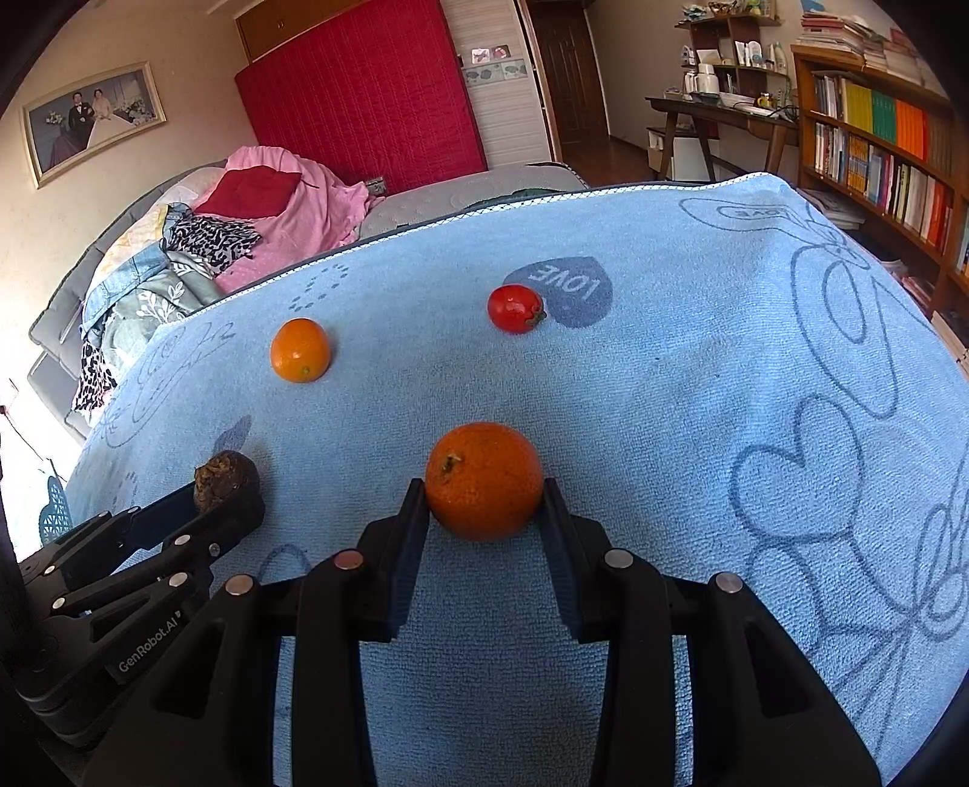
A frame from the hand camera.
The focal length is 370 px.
If a background remover erased everything farther away than the nearer of the large orange at (482, 476) and the tomato at (516, 310), would the large orange at (482, 476) be erased?
no
Using the usual image convention with the origin at the top-left corner, which has a smaller row index: the large orange at (482, 476) or the tomato at (516, 310)?
the tomato
If y increases upward from the bottom of the image, is the y of the tomato at (516, 310) minus the y of the large orange at (482, 476) negative or positive?
positive
Which half of the photo would you search to find the part of the blue towel at (728, 389), left or right?
right
From the middle of the image, which direction, right or left, should a sideways sweep go so that it meets the blue towel at (728, 389) on its way to the border?
right
